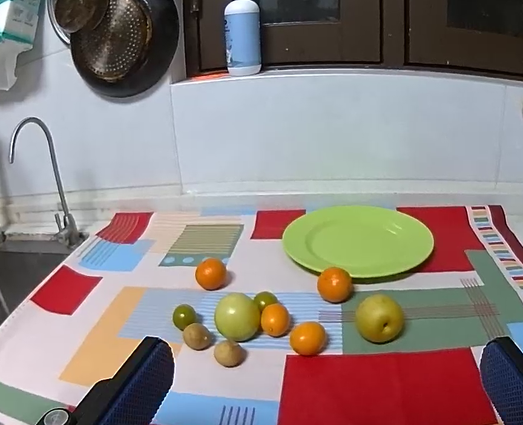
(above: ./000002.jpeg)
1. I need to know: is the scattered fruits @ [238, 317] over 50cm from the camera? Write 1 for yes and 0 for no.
0
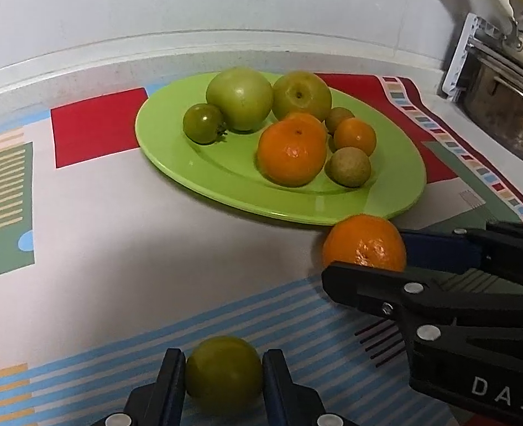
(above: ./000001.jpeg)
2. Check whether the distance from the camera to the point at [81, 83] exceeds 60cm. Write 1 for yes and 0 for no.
0
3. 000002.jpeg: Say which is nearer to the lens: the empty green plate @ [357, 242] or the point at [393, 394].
the point at [393, 394]
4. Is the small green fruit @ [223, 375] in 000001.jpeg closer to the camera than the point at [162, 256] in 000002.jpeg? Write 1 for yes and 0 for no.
1
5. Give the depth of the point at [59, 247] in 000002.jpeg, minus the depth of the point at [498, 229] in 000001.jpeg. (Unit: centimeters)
52.0cm
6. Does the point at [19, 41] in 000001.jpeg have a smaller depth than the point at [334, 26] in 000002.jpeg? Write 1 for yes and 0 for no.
1
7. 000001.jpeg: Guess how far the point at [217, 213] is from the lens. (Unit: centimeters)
around 19.1cm
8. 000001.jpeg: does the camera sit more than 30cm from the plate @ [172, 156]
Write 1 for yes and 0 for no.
0
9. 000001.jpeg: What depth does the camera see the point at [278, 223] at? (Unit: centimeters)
around 19.3cm
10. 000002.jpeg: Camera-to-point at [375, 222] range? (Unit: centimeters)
around 58.0cm
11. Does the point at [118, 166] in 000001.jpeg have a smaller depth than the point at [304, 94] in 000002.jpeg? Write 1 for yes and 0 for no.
1
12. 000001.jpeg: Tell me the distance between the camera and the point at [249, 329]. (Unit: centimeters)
around 14.0cm
